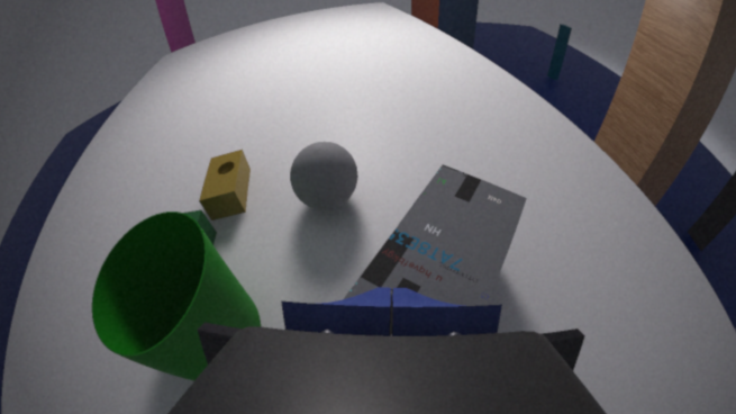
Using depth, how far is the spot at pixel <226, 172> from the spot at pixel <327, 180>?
146 mm

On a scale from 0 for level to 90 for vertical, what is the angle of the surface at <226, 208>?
90°

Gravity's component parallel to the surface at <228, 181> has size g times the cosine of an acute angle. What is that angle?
90°

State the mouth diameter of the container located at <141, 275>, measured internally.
102 mm

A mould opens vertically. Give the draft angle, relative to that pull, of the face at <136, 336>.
3°

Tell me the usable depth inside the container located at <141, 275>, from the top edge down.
92 mm

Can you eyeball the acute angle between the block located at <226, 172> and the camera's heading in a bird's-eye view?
7°

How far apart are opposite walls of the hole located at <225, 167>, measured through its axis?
22 mm

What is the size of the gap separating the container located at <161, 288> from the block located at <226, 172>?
83 mm

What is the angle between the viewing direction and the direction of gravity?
42°

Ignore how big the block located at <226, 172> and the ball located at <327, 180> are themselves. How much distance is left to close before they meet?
62 mm

